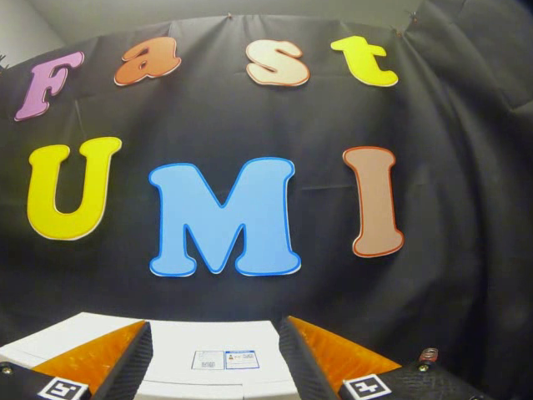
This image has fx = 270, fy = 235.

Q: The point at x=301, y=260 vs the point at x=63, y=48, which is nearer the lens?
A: Comparing the point at x=301, y=260 and the point at x=63, y=48, the smaller distance from the camera belongs to the point at x=301, y=260.
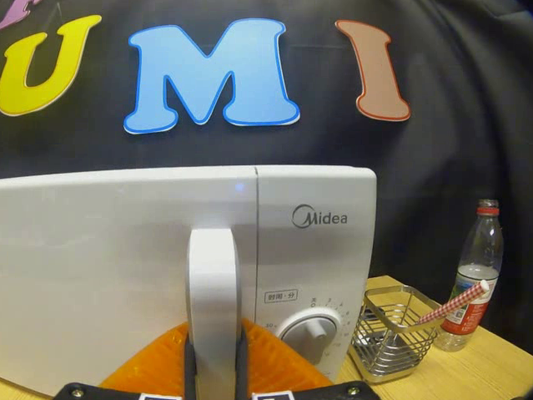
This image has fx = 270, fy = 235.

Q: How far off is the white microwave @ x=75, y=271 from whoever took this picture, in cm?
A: From the lens, the white microwave @ x=75, y=271 is about 11.4 cm away.
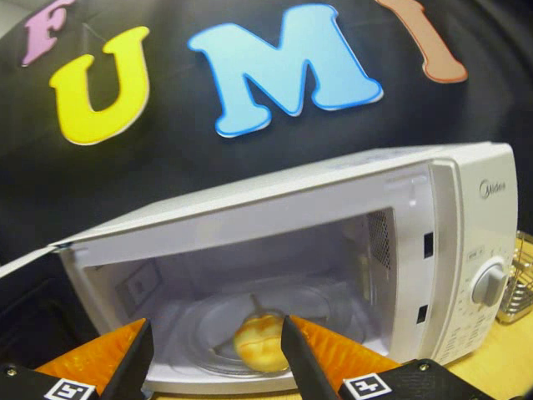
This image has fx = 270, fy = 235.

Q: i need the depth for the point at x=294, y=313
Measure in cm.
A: The point at x=294, y=313 is at a depth of 33.7 cm.
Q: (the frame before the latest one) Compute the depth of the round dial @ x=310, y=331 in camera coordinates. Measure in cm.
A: From the look of it, the round dial @ x=310, y=331 is 13.6 cm from the camera.
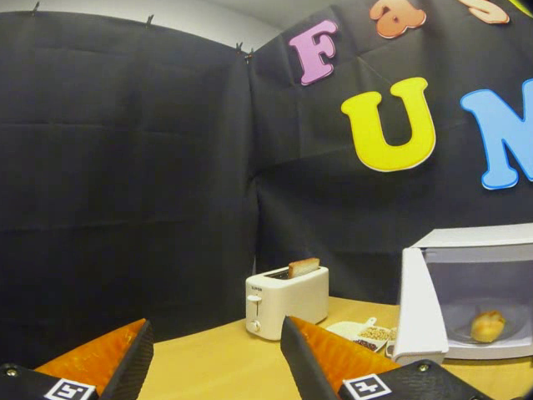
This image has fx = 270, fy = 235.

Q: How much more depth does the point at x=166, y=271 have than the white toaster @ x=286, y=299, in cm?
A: Behind the white toaster @ x=286, y=299, at a greater camera distance, sits the point at x=166, y=271, by 31.4 cm.
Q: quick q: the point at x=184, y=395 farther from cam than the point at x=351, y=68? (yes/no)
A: No
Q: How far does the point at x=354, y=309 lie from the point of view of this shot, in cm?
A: The depth of the point at x=354, y=309 is 70.3 cm.
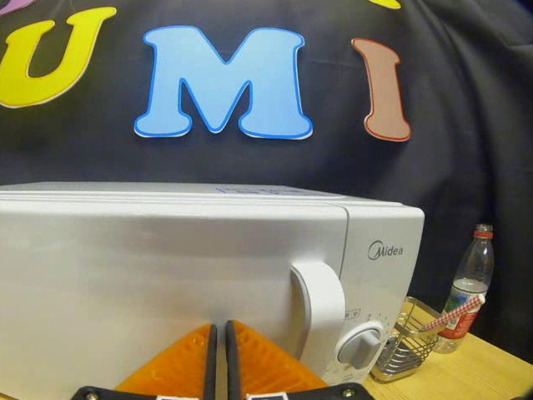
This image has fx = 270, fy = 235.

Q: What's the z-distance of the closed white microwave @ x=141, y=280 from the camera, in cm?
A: From the look of it, the closed white microwave @ x=141, y=280 is 11.6 cm from the camera.
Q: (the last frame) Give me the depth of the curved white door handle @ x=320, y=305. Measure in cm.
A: The distance from the camera to the curved white door handle @ x=320, y=305 is 11.9 cm.
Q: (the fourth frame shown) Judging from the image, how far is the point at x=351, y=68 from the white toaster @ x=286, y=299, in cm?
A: Measured point to point, the point at x=351, y=68 and the white toaster @ x=286, y=299 are 87.1 cm apart.
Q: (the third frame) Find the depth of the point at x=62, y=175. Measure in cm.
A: The point at x=62, y=175 has a depth from the camera of 52.7 cm.
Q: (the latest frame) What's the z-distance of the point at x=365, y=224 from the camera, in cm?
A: Seen from the camera, the point at x=365, y=224 lies at a depth of 15.1 cm.
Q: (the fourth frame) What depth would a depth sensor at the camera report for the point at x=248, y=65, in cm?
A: The point at x=248, y=65 sits 123.3 cm from the camera.
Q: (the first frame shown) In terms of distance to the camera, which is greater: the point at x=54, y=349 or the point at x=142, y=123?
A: Of the point at x=54, y=349 and the point at x=142, y=123, the one with the larger depth is the point at x=142, y=123.
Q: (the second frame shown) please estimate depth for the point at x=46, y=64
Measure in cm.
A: From where the picture was taken, the point at x=46, y=64 is about 40.3 cm away.
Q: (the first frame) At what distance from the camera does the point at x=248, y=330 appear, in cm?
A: In camera coordinates, the point at x=248, y=330 has a depth of 43.9 cm.
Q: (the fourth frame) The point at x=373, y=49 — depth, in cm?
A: The depth of the point at x=373, y=49 is 76.3 cm.
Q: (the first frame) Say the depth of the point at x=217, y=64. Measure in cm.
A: The z-distance from the camera to the point at x=217, y=64 is 70.4 cm.
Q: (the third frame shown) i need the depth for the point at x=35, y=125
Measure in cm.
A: The camera depth at the point at x=35, y=125 is 51.2 cm.
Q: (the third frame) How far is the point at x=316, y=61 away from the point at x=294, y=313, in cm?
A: Going straight from the point at x=316, y=61 to the point at x=294, y=313 covers 50.3 cm.
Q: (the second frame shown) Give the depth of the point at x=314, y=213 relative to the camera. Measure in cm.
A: The point at x=314, y=213 sits 13.9 cm from the camera.
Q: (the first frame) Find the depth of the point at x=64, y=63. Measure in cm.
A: Relative to the camera, the point at x=64, y=63 sits at a depth of 67.4 cm.
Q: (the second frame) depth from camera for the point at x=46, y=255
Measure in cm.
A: From the lens, the point at x=46, y=255 is about 10.9 cm away.
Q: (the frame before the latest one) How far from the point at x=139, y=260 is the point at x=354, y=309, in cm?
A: The point at x=354, y=309 and the point at x=139, y=260 are 68.6 cm apart.
